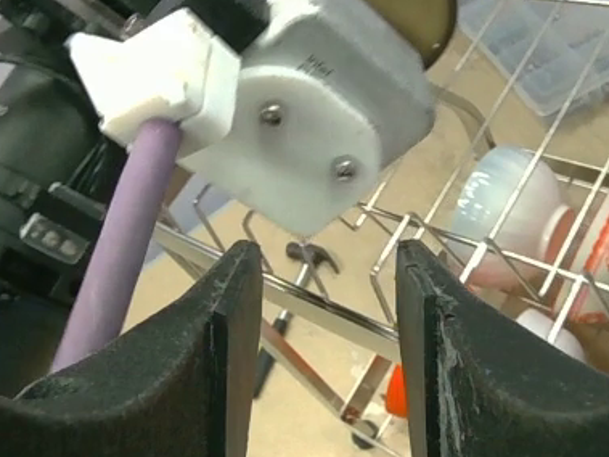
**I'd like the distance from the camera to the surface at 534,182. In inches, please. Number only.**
20.4

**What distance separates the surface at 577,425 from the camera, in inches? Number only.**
1.8

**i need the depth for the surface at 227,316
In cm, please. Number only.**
10.2

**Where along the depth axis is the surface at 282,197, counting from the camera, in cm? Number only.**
14.7

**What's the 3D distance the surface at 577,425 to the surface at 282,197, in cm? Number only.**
10.7

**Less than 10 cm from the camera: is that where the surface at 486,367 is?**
Yes

